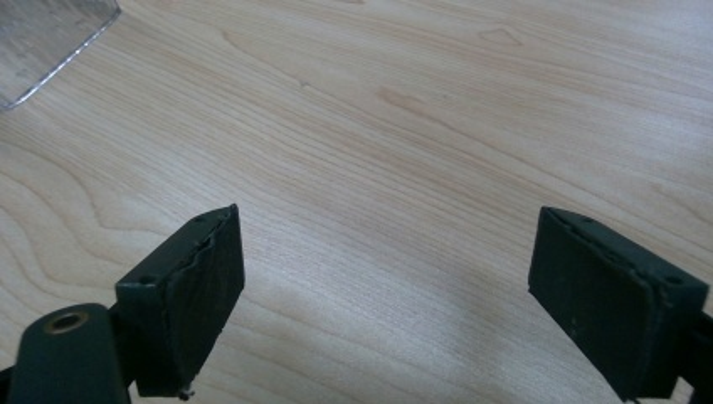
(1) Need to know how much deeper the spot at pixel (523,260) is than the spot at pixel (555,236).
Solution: It's 4.7 centimetres farther away.
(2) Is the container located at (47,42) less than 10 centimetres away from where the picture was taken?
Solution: No
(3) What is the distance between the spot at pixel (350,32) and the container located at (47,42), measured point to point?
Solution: I get 14.4 centimetres.
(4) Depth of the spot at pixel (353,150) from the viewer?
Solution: Somewhere near 15.4 centimetres.
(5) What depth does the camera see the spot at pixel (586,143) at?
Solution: Its depth is about 15.1 centimetres.
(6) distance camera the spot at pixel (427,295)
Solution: About 12.7 centimetres from the camera.
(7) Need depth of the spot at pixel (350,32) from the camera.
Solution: Approximately 18.5 centimetres.
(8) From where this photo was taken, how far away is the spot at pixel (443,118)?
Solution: 15.9 centimetres.
